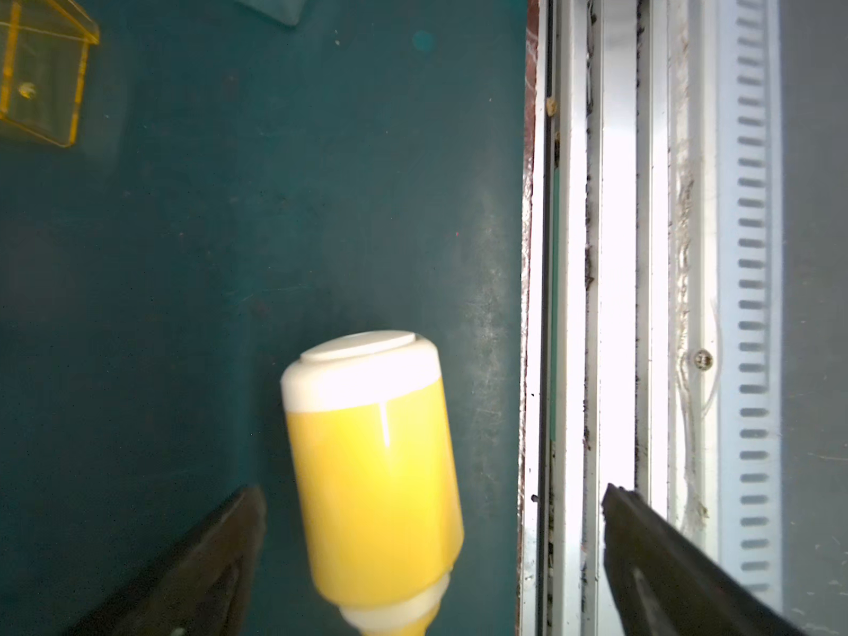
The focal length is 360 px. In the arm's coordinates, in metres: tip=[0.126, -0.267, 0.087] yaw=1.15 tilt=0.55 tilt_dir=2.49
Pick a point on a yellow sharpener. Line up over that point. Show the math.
Yellow sharpener: at (374, 468)
Going straight down, the gripper lands at: (435, 503)
Error right in the picture ≈ -0.017 m
Error up in the picture ≈ 0.011 m
Picture right, in the arm's axes = (cos(yaw), sin(yaw)) = (cos(1.15), sin(1.15)) = (0.408, 0.913)
Picture up, in the arm's axes = (-sin(yaw), cos(yaw)) = (-0.913, 0.408)
Move = error right × picture right + error up × picture up = -0.017 × (0.408, 0.913) + 0.011 × (-0.913, 0.408) = (-0.017, -0.011) m
Target = tip + move = (0.126, -0.267) + (-0.017, -0.011) = (0.109, -0.278) m
Distance to move = √((-0.017)² + (-0.011)²) = 0.02025 m
Lined up before moving (within 0.02 m)? 0.02025 ≥ 0.02, so no
